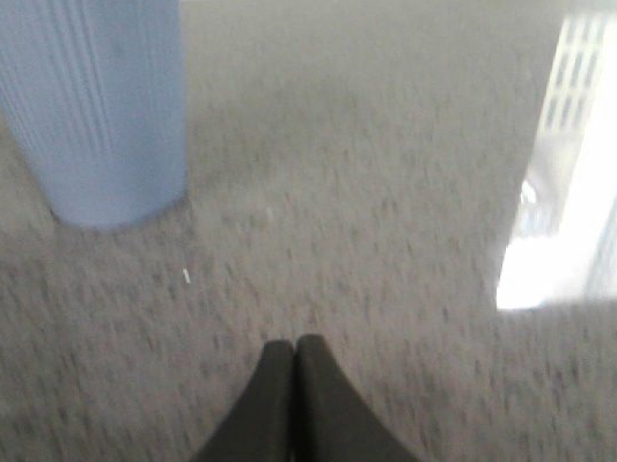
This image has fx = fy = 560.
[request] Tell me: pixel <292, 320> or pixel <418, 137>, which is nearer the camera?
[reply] Pixel <292, 320>.
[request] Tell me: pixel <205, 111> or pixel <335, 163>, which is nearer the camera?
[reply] Pixel <335, 163>.
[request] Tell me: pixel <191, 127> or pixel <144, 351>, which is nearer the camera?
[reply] Pixel <144, 351>.
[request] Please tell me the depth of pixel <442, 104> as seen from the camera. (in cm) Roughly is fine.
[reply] 33 centimetres.
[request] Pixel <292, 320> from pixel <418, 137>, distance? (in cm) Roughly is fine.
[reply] 15 centimetres.
